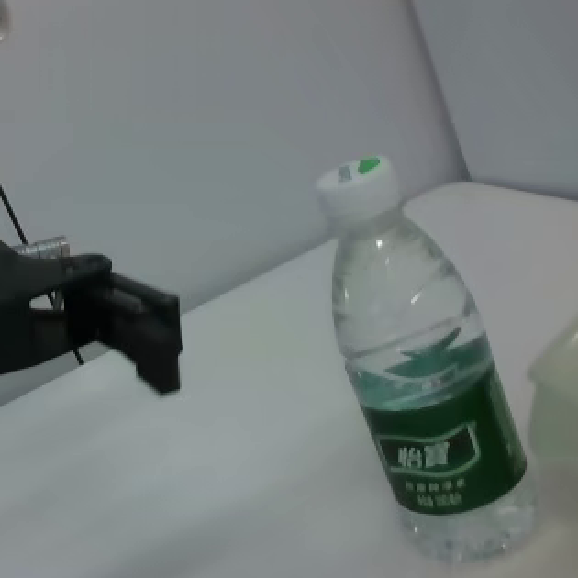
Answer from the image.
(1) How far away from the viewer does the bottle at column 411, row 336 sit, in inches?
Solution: About 17.6 inches
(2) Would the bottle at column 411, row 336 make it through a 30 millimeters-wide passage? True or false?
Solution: False
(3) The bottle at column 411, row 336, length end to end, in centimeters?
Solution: About 17.7 centimeters
